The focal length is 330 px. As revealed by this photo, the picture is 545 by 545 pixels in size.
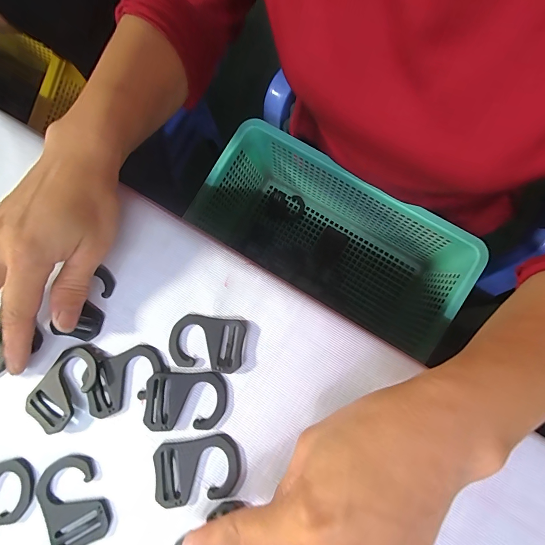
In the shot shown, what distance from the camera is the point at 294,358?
21.4 centimetres

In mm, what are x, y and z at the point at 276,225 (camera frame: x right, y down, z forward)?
(5, -66, 459)

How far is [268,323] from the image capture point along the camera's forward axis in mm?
221

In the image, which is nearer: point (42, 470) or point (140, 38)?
point (42, 470)

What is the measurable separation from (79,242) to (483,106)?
238 mm

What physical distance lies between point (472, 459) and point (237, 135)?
352 mm

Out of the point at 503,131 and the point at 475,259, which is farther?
the point at 475,259

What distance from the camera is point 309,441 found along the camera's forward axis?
0.537 ft

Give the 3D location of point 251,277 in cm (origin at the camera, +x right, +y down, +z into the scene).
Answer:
(-1.5, 0.4, 23.0)

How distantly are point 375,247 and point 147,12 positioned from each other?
346 mm

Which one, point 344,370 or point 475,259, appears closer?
point 344,370

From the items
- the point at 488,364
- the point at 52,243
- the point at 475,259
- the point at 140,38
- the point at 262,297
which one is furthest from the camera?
the point at 475,259

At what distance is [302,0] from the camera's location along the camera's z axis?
0.651ft

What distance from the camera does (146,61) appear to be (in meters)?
0.249

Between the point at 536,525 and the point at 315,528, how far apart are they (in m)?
0.152

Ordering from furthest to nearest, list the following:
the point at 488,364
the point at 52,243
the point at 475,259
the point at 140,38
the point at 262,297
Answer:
the point at 475,259, the point at 140,38, the point at 262,297, the point at 52,243, the point at 488,364

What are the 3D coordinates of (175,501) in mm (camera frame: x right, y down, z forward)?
(-57, 133, 190)

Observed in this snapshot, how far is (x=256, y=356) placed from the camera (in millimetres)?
215

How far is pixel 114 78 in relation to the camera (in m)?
0.232

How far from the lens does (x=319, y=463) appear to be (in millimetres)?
145

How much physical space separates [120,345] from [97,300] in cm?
3.6

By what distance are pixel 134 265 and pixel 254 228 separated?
0.808 feet

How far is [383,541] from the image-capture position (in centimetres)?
12.9
